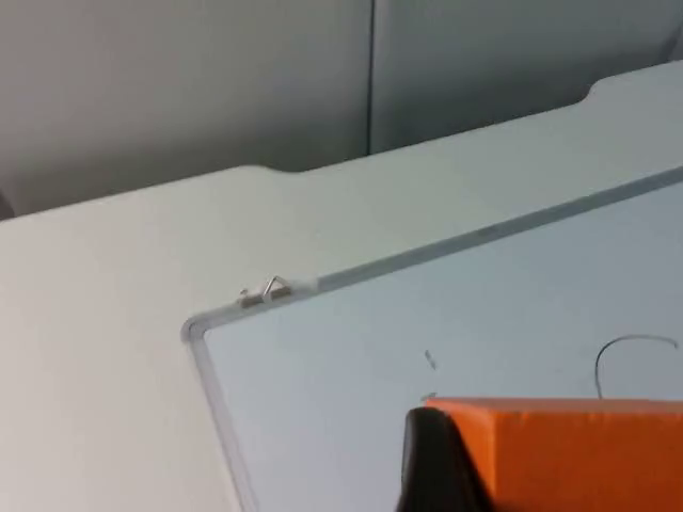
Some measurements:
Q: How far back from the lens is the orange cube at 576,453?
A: As far as I can tell, the orange cube at 576,453 is 0.09 m from the camera.
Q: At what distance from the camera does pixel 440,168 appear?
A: The range from the camera to pixel 440,168 is 0.68 m.
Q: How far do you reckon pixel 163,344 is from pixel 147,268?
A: The segment joining pixel 163,344 and pixel 147,268 has a length of 0.08 m.
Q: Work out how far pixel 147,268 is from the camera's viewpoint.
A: Pixel 147,268 has a depth from the camera of 0.59 m.
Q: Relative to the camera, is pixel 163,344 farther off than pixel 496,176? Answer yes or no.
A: no
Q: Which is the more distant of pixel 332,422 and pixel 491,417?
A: Of pixel 332,422 and pixel 491,417, the more remote from the camera is pixel 332,422.
